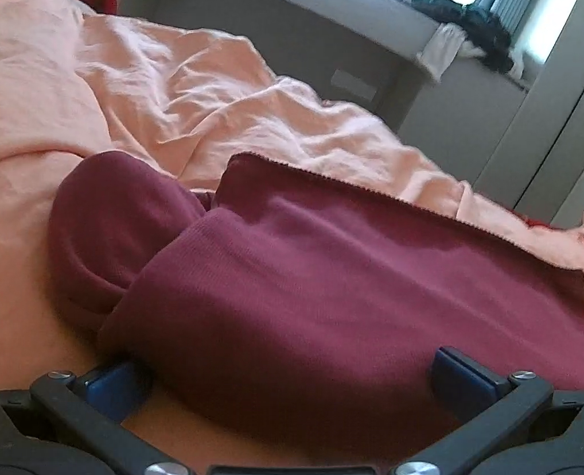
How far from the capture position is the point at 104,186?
150 millimetres

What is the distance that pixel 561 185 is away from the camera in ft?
6.054

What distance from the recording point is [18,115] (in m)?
0.191

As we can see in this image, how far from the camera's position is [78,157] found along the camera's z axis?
195 millimetres

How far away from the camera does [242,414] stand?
0.128 metres

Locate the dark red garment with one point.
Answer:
(345,288)

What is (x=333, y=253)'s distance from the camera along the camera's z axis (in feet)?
0.714

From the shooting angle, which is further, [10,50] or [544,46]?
[544,46]

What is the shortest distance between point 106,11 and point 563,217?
7.052ft

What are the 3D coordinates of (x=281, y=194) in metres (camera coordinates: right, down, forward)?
(-0.008, -0.032, 0.317)

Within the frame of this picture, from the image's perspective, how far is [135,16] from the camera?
1.744 m

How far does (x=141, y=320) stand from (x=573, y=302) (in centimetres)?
39.7

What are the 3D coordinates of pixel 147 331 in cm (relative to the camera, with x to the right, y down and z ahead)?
(-4.2, 2.7, 11.8)

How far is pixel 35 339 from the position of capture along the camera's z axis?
0.114m

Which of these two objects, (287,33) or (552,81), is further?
(287,33)

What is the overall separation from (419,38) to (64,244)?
70.44 inches

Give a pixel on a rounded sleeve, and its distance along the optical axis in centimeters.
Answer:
(104, 242), 14.2 centimeters

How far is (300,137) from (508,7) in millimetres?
2085

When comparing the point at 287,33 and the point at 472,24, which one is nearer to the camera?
the point at 472,24
